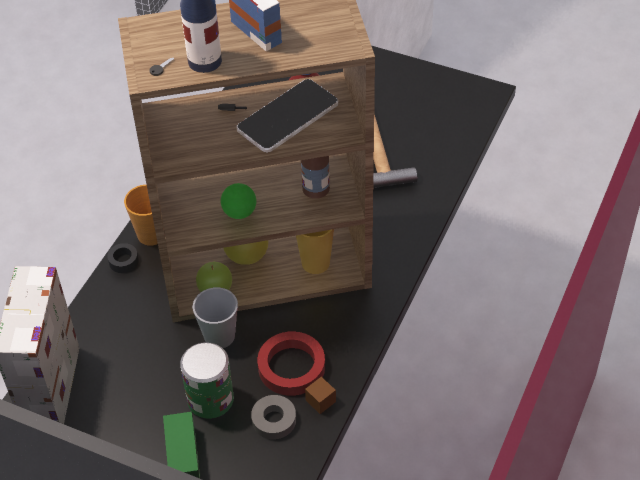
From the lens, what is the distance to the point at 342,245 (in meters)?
2.195

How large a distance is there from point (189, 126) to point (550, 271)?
157.6 centimetres

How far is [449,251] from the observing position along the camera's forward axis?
3302 mm

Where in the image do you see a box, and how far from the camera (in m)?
(258, 20), 1.731 m

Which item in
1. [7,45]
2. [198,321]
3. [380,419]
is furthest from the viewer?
[7,45]

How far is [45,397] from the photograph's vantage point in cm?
190.9

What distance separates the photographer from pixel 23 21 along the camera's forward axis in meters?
3.930

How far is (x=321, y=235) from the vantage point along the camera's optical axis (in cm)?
207.0

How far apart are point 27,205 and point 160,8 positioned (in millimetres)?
856

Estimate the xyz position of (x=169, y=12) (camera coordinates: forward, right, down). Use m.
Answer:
(1.820, -0.216, -0.327)

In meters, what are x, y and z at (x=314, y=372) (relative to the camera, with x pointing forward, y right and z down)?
(2.015, -0.009, 0.211)

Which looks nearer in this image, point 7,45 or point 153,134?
point 153,134

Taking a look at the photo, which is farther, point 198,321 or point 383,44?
point 383,44

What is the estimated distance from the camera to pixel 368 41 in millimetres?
1770

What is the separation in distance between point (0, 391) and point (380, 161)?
1.265 meters

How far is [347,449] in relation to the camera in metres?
2.932

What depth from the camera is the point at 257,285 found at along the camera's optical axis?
2144mm

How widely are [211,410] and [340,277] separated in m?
0.339
